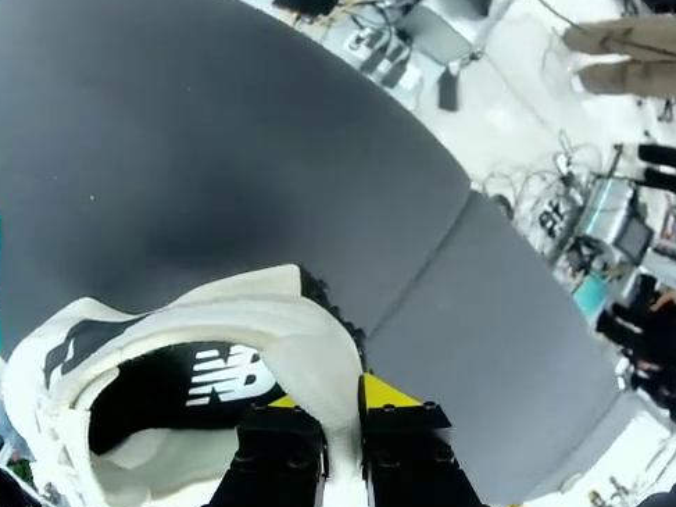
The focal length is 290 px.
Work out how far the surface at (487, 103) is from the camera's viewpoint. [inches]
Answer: Roughly 40.6 inches.
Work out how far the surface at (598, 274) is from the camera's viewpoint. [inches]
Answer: Roughly 49.4 inches.
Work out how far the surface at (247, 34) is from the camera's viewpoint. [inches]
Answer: Roughly 9.1 inches.
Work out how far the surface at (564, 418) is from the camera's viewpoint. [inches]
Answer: Roughly 21.5 inches.
